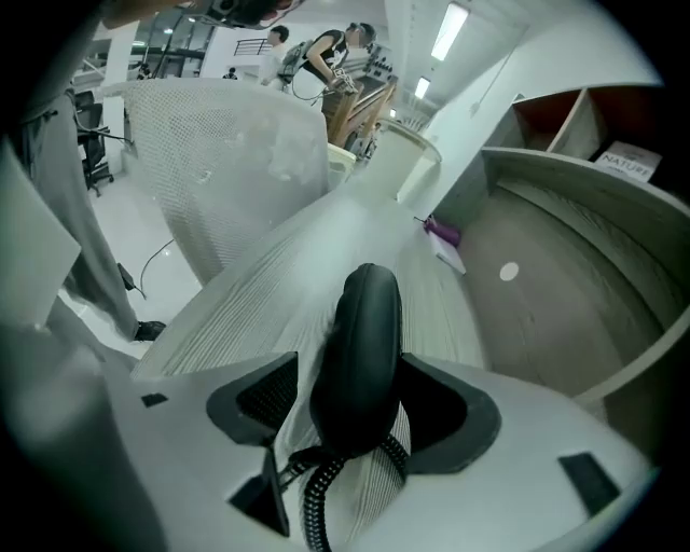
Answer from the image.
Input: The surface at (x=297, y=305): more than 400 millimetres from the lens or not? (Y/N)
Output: N
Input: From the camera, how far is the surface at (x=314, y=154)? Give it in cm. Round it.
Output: It's roughly 36 centimetres from the lens.
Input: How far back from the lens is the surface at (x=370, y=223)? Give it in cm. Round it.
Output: 36 centimetres or so.
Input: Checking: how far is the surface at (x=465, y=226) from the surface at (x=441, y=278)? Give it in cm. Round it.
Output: Looks like 33 centimetres.
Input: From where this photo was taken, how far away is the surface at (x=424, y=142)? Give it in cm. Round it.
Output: Approximately 72 centimetres.
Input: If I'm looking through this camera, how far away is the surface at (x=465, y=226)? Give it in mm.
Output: It's 508 millimetres away.
